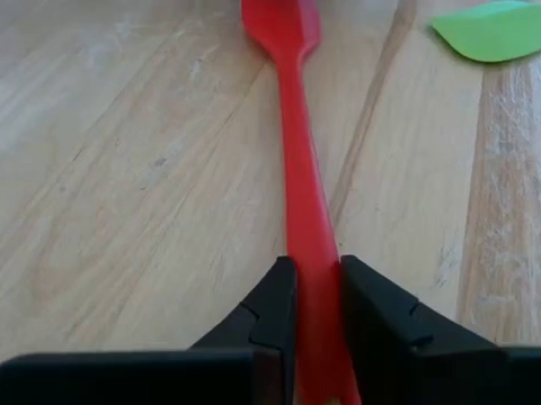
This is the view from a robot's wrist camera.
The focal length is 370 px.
Relative to the camera, the surface at (65, 234) sits at a depth of 4.3 inches.
The surface at (336, 55) is at a depth of 5.6 inches.
The estimated depth of the surface at (329, 335) from the camera is 3.3 inches.
Measured in 3D, the distance from the surface at (336, 55) to the surface at (414, 114) is 1.5 inches.
From the lens, the surface at (414, 114) is about 5.1 inches away.
The image puts the surface at (125, 131) at a depth of 4.9 inches.
In this image, the depth of the surface at (85, 185) is roughly 4.6 inches.
The z-distance from the camera to the surface at (123, 243) is 4.3 inches.
